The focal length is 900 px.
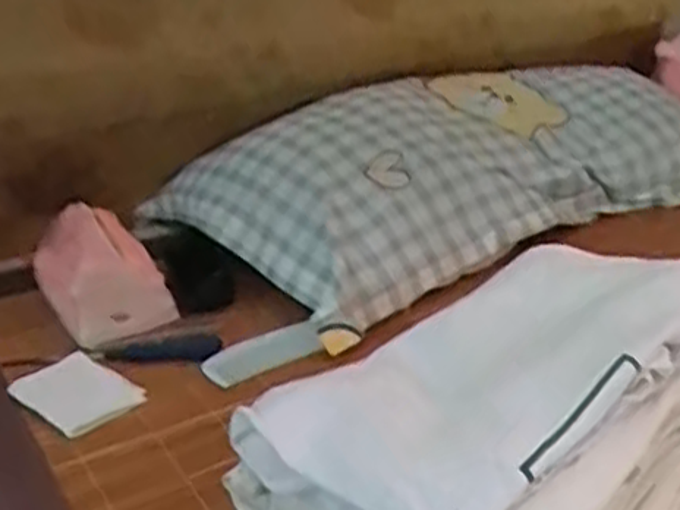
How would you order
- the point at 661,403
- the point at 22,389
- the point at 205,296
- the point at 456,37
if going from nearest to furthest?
the point at 661,403 → the point at 22,389 → the point at 205,296 → the point at 456,37

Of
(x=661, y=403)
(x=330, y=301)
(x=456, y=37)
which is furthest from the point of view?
(x=456, y=37)

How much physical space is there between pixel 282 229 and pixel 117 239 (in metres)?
0.154

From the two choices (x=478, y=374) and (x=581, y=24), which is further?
(x=581, y=24)

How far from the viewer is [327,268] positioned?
2.667 feet

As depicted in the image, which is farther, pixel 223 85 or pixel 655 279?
pixel 223 85

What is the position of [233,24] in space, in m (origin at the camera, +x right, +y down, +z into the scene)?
(-0.114, -0.248, 0.969)

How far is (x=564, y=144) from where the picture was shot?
1.030m

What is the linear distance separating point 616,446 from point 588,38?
982 millimetres

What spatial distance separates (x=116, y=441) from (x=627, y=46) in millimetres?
989

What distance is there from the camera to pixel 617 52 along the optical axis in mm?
1322

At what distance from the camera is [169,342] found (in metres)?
0.788

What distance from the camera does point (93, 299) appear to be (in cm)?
76.1

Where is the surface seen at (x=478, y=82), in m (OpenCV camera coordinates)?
(0.175, -0.218, 1.139)

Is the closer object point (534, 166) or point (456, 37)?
point (534, 166)

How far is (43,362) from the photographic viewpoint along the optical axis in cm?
73.7

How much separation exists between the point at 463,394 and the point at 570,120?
2.283ft

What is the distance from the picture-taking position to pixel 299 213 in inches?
33.66

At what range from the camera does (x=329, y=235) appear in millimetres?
848

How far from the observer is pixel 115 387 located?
717 mm

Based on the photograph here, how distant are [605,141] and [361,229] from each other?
352 millimetres

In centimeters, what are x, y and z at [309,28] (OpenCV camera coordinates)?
(-3.5, -26.1, 103.9)

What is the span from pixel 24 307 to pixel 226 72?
343 mm
